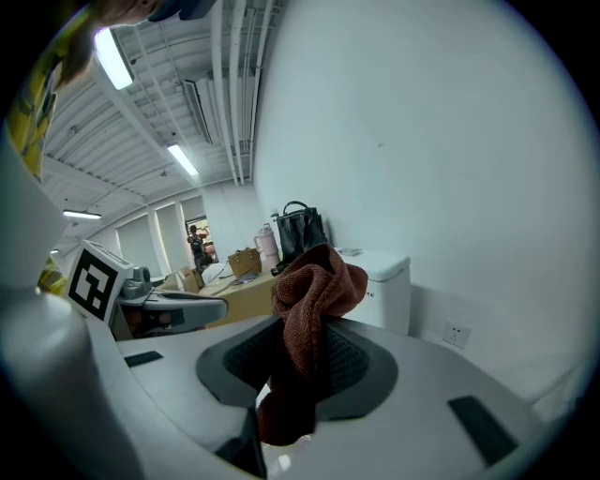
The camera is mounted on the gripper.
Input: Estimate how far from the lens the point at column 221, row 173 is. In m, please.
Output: 3.330 meters
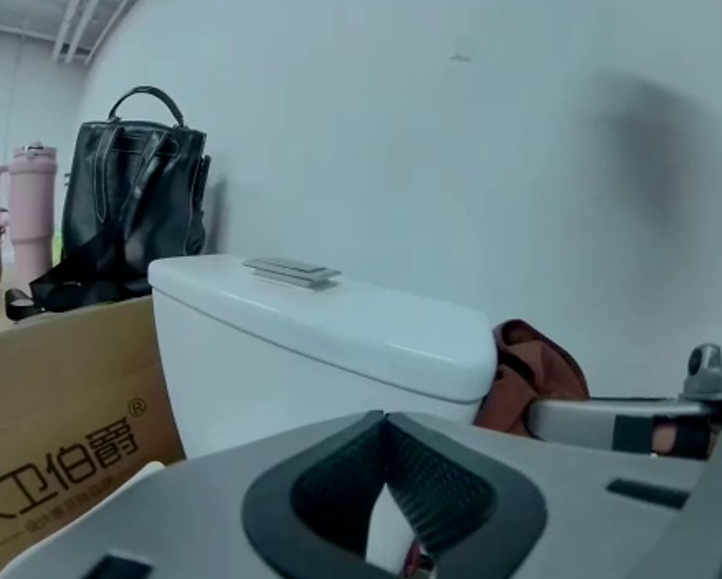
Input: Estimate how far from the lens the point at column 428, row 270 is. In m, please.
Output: 0.328 meters
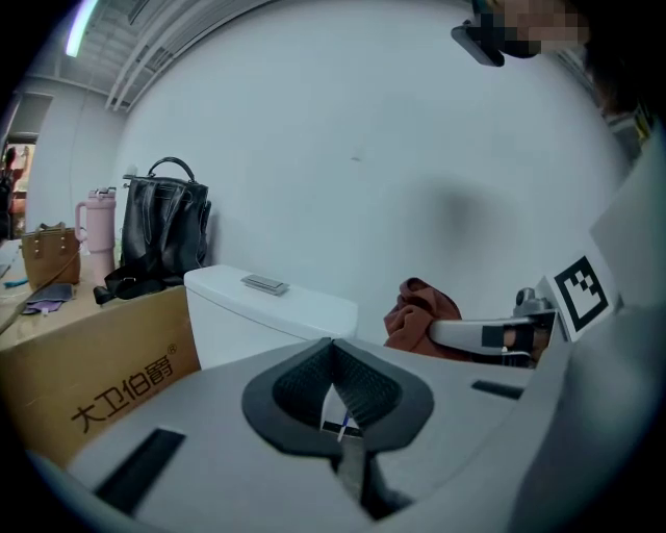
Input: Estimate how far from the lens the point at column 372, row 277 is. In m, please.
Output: 0.396 meters
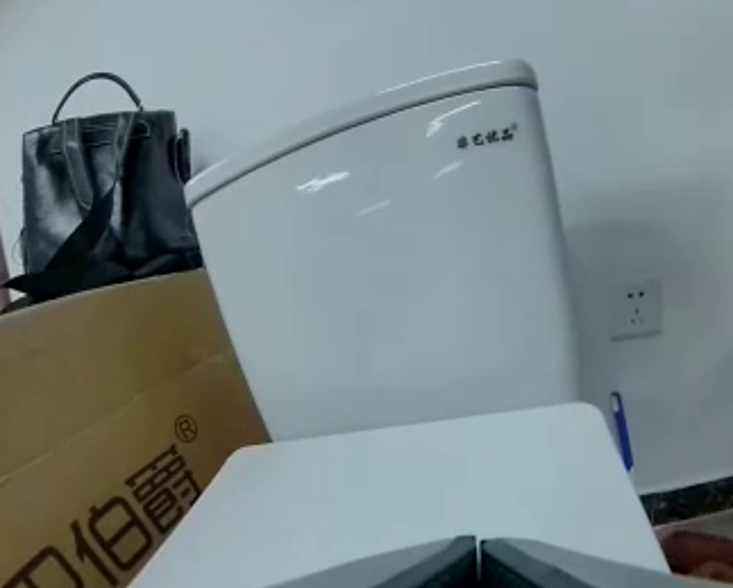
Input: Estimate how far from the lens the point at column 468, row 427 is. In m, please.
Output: 0.240 meters
